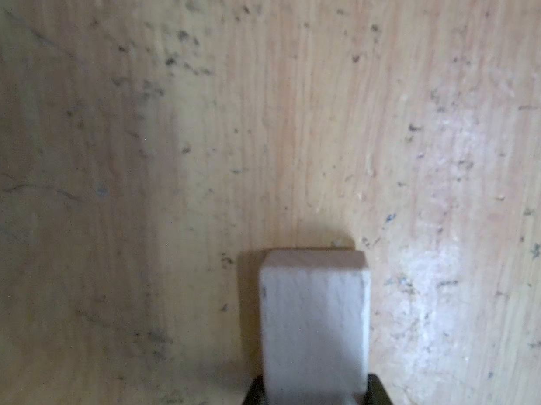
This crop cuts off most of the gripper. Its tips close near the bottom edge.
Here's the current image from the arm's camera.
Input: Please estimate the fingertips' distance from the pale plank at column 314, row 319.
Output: 0.033 m
